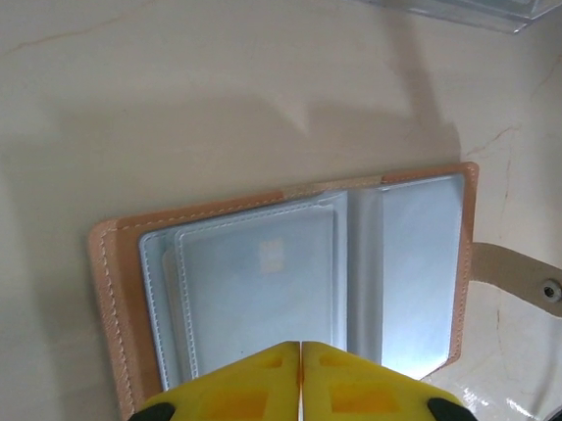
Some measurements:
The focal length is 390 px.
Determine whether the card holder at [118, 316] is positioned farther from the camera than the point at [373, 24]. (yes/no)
no

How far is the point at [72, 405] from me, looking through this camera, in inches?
4.4 inches

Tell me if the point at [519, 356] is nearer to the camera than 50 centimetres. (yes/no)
yes

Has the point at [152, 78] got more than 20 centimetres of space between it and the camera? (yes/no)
no

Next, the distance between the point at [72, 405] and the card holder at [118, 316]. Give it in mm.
29 millimetres

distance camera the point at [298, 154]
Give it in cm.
13.1 centimetres

